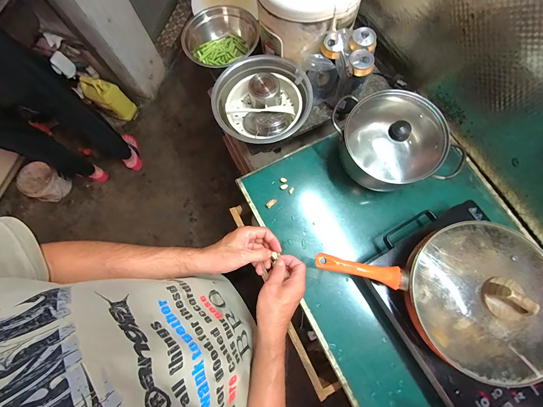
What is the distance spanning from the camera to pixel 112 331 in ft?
0.692

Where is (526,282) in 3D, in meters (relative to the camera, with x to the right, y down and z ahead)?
(0.475, 0.148, 0.444)

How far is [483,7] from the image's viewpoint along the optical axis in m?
0.484

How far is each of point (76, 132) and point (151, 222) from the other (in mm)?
701

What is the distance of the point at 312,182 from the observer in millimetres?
631

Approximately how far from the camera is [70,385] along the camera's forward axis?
16.4cm

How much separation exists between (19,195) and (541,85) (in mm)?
2481

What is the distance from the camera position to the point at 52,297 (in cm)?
21.0

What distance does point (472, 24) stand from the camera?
51.9 centimetres

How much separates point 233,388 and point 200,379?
0.233ft

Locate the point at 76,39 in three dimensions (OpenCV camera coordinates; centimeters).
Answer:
(-106.5, -89.6, 130.7)

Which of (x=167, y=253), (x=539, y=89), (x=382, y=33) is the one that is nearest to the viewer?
(x=167, y=253)

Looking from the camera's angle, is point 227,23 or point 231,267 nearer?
point 231,267

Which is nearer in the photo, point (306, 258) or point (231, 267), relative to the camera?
point (231, 267)

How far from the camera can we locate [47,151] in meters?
1.362

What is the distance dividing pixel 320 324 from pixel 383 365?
16.1 centimetres

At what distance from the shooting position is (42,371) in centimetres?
15.9

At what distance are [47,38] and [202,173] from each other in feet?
3.502

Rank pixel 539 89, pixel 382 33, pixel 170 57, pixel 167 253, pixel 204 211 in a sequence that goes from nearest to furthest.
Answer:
1. pixel 167 253
2. pixel 539 89
3. pixel 382 33
4. pixel 204 211
5. pixel 170 57

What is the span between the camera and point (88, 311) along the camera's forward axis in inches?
8.38

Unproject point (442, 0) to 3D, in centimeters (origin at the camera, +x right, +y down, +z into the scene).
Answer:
(39.7, -47.3, 55.5)

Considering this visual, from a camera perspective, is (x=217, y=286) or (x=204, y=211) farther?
(x=204, y=211)

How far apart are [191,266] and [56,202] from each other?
5.761 feet
